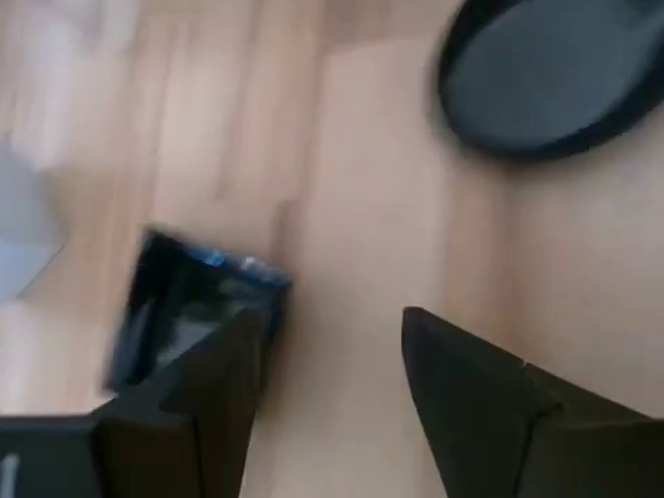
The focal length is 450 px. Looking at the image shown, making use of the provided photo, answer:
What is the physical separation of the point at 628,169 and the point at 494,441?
0.081 metres

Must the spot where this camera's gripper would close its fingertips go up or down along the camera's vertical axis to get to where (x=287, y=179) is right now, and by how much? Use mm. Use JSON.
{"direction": "up", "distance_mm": 44}

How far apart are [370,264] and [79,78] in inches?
6.95

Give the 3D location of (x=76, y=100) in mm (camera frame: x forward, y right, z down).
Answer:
(208, -124, -73)

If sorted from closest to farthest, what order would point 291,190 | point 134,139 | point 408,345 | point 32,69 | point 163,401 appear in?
point 163,401, point 408,345, point 291,190, point 134,139, point 32,69

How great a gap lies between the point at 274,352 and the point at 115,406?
9.0cm

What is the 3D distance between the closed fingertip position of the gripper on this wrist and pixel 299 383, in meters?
0.041

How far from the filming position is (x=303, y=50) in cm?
15.7

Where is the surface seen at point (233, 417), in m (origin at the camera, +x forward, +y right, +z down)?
(0.076, -0.017, 0.029)

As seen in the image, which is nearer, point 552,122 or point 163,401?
point 163,401

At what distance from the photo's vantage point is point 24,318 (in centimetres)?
20.4

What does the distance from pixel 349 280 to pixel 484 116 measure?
5.9cm

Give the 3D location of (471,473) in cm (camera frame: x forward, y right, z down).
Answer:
(7.6, 2.3, 3.7)

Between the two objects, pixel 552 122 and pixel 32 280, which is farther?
pixel 32 280

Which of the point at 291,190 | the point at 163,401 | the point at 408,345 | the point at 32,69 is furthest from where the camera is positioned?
the point at 32,69

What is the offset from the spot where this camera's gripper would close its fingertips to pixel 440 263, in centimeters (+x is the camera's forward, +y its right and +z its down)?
(1.9, 3.0, -1.6)

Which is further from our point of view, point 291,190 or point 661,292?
point 291,190

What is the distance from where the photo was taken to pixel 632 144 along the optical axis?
0.114m

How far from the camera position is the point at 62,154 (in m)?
0.207

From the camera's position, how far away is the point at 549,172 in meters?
0.121

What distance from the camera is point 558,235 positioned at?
11.8 centimetres

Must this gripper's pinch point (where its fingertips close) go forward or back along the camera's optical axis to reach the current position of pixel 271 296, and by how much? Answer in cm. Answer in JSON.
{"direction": "forward", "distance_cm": 3.3}

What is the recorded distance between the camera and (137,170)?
18.4cm

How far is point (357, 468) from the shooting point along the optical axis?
13.1 centimetres

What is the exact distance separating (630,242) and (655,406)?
3.7cm

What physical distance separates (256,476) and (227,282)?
0.211 feet

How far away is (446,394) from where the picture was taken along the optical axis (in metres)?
0.084
